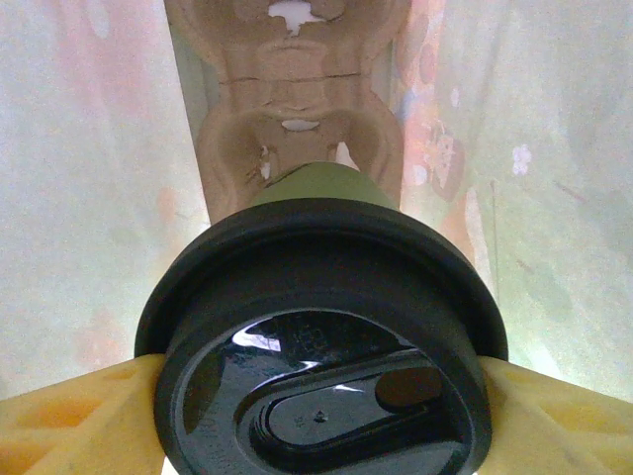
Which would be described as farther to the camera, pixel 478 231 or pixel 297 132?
pixel 297 132

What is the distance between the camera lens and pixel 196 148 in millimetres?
194

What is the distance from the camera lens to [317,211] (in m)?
0.07

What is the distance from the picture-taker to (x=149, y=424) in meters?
0.08

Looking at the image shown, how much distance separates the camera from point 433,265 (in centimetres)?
8.1

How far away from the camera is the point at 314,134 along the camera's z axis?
0.717 ft

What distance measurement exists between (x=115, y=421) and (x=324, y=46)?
170mm

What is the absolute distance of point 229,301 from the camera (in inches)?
2.73

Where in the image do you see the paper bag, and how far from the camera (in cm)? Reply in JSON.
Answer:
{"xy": [79, 149], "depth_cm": 11.0}

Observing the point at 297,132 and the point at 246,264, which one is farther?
the point at 297,132

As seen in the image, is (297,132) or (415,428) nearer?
(415,428)

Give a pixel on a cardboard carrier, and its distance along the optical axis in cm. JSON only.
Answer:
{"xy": [298, 98], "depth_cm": 19.0}

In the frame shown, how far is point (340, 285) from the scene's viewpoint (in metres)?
0.07

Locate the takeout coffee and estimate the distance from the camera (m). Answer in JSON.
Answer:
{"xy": [316, 327], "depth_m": 0.074}

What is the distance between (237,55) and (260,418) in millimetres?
159

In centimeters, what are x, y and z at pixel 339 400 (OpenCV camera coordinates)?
(0.5, 3.4, 8.2)

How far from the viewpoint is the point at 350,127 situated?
8.15 inches

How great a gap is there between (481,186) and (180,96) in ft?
0.44

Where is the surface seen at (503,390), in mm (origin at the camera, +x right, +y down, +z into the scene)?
(36, 29, 74)
